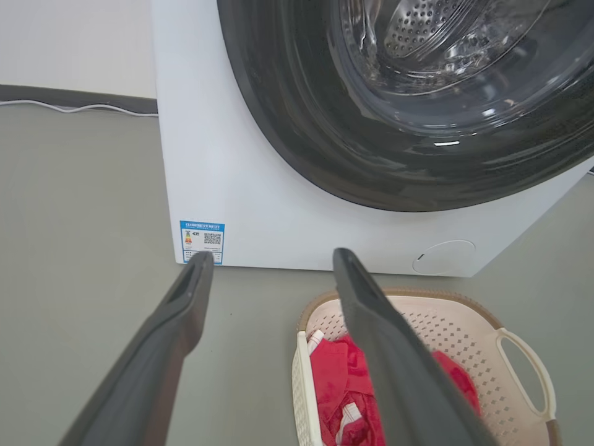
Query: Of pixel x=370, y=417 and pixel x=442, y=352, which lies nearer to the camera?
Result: pixel x=370, y=417
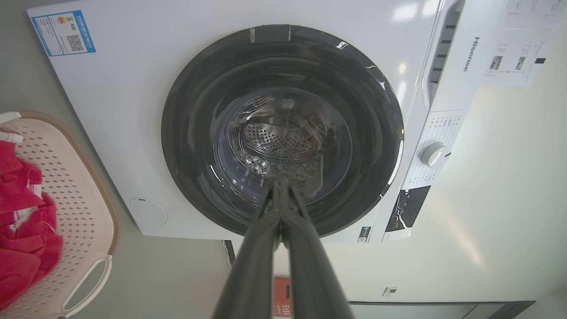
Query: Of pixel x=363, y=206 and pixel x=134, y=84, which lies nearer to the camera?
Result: pixel x=134, y=84
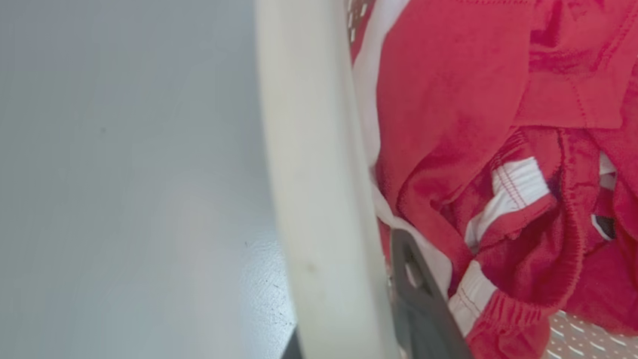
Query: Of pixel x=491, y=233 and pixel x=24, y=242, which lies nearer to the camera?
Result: pixel x=491, y=233
